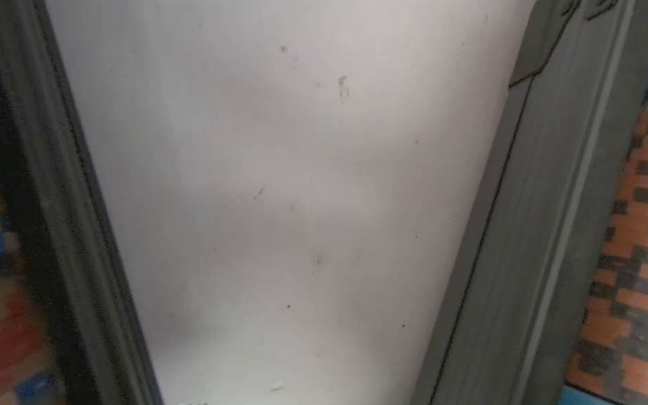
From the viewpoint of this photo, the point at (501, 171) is 13.4 cm away.
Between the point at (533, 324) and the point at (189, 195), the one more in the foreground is the point at (533, 324).
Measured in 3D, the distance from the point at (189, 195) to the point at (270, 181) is 2.1 cm.
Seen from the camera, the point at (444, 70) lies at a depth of 14.5 cm.
